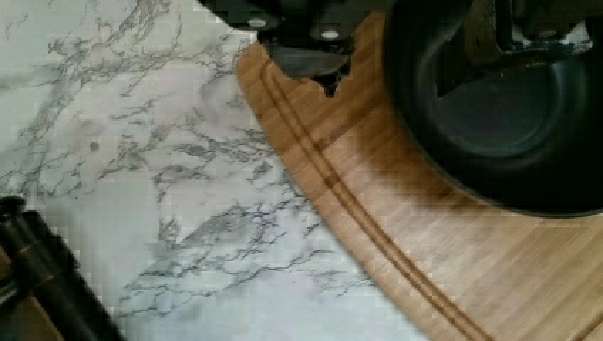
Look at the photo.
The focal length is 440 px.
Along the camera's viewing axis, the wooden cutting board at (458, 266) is 279 millimetres out.
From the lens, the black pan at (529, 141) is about 286 millimetres away.
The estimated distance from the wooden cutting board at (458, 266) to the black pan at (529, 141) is 93 millimetres.
